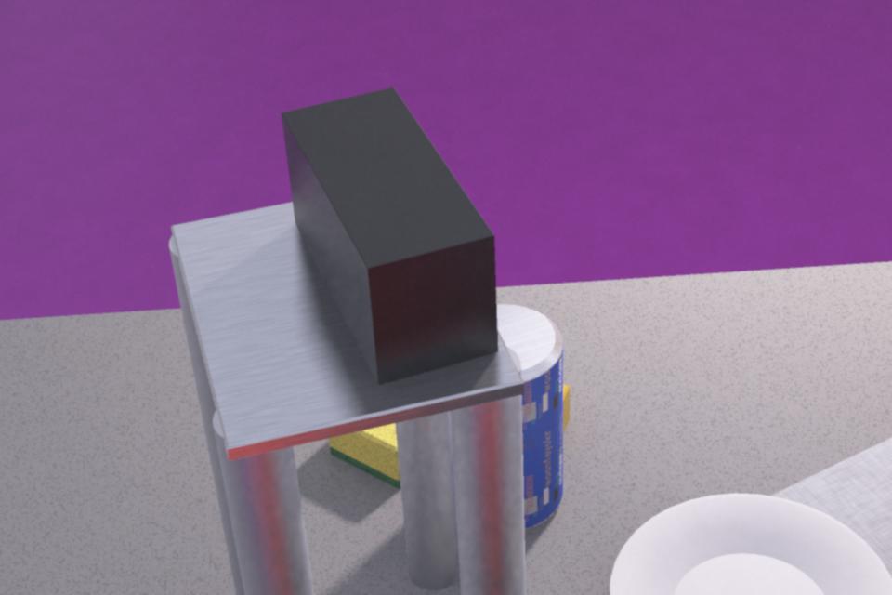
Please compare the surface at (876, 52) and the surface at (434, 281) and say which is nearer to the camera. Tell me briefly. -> The surface at (434, 281) sits closer.
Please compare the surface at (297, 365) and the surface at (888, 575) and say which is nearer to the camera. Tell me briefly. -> The surface at (297, 365) sits closer.
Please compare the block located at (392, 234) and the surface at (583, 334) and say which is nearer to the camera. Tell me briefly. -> The block located at (392, 234) sits closer.
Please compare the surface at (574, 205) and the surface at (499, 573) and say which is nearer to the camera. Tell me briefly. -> The surface at (499, 573) sits closer.
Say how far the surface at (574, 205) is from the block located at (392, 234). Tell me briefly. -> Around 197.3 centimetres, point to point.
